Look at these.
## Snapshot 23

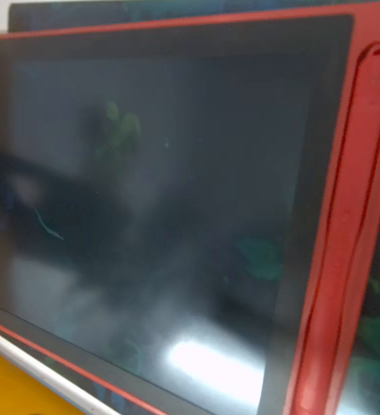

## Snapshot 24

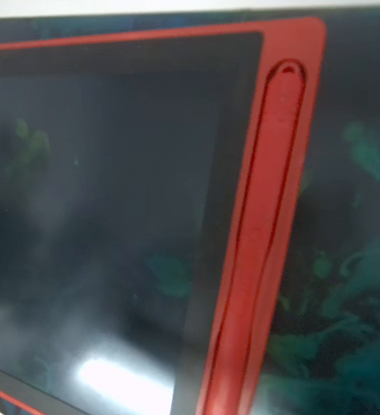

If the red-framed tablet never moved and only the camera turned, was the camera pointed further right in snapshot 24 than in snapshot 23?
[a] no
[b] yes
b
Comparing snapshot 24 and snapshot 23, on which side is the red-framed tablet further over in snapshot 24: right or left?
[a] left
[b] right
a
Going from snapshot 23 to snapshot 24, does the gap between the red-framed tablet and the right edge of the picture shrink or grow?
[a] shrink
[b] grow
b
